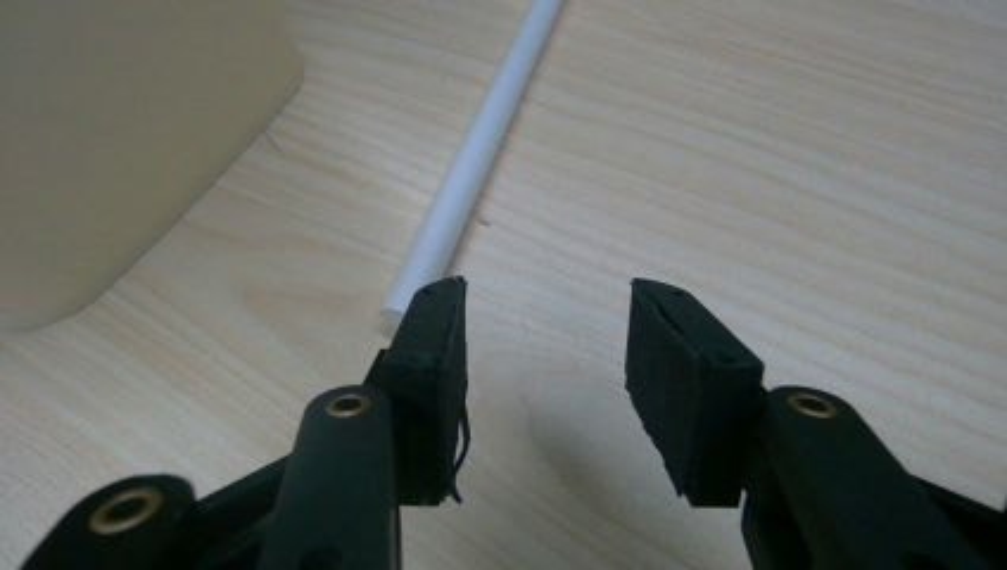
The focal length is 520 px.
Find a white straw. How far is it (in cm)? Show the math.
Position in the image: (476, 172)
Edge pixels: (453, 157), (488, 172)
Apparent size = √((488 - 453)² + (172 - 157)²) = 38 px
Physical size ≈ 1.3 cm
Depth = focal length · physical size / apparent size = 520 · 1.3 / 38 = 17.8 cm
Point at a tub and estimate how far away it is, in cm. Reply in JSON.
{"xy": [117, 143], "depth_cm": 14.2}
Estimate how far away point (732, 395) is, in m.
0.070
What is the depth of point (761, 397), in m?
0.070
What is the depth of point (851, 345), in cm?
14.2
